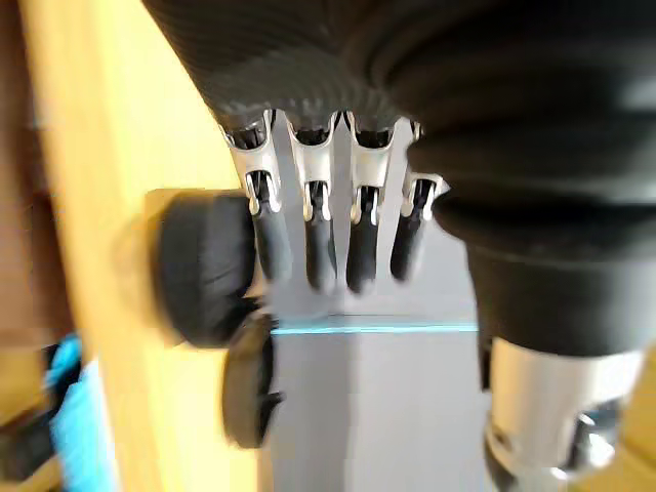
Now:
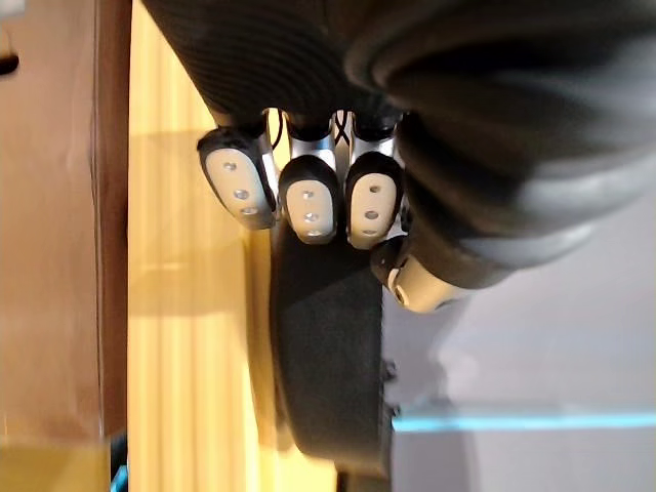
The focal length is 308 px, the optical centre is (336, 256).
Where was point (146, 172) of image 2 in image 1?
[84, 201]
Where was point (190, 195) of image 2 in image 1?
[113, 217]
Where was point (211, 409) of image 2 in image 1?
[134, 326]
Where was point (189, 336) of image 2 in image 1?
[119, 292]
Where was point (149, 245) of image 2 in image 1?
[91, 243]
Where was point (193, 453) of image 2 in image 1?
[126, 346]
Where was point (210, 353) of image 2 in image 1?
[132, 300]
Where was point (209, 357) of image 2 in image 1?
[131, 302]
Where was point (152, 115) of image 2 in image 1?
[85, 166]
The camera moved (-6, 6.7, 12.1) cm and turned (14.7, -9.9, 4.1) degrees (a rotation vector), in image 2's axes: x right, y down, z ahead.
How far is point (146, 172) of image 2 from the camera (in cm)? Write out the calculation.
Match in image 1: (84, 201)
Lens distortion: small
With the camera's turn undone = (84, 201) rotated by (-14.7, 9.9, -4.1) degrees = (163, 297)
Shift in y = 297 − 172 = 125 px
Pixels from centre = 297 − 256 = 41 px
Depth = (focal length × move down − pixels from centre × move ahead) ÷ shift = (308 × 6.7 − 41 × 12.1) ÷ 125 = (2063.6 − 496.1) ÷ 125 = 1567.5 ÷ 125 = 12.5 cm
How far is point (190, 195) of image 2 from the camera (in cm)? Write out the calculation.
Match in image 1: (113, 217)
Lens distortion: small
With the camera's turn undone = (113, 217) rotated by (-14.7, 9.9, -4.1) degrees = (185, 309)
Shift in y = 309 − 195 = 114 px
Pixels from centre = 309 − 256 = 53 px
Depth = (focal length × move down − pixels from centre × move ahead) ÷ shift = (308 × 6.7 − 53 × 12.1) ÷ 114 = (2063.6 − 641.3) ÷ 114 = 1422.3 ÷ 114 = 12.5 cm
